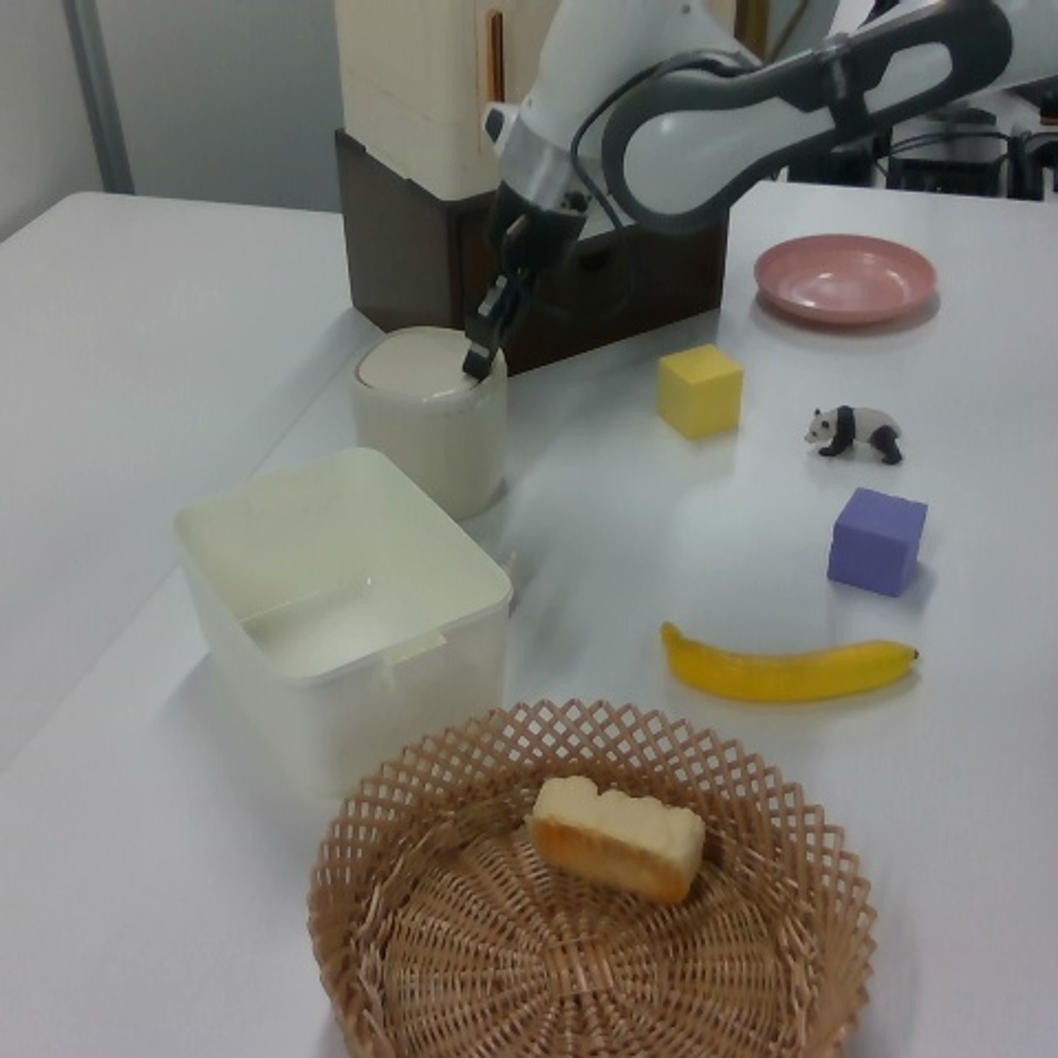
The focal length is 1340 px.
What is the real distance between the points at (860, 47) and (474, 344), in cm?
40.8
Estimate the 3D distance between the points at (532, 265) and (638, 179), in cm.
17.7
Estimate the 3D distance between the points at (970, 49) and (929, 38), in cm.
2.6
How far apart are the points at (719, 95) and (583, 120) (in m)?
0.137
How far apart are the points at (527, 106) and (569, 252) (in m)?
0.121
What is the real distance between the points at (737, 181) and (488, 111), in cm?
27.2
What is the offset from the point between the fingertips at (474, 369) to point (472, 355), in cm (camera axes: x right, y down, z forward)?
-0.3, -0.9, -2.3
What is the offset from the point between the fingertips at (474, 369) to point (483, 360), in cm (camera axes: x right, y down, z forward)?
0.7, -0.5, -2.5
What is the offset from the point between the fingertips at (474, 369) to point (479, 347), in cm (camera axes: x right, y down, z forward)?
0.3, -1.5, -2.8
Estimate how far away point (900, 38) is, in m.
0.819
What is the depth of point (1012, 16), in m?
0.812
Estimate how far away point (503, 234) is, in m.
1.051
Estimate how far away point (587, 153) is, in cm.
99.0
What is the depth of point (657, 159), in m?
0.878
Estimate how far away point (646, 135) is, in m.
0.877
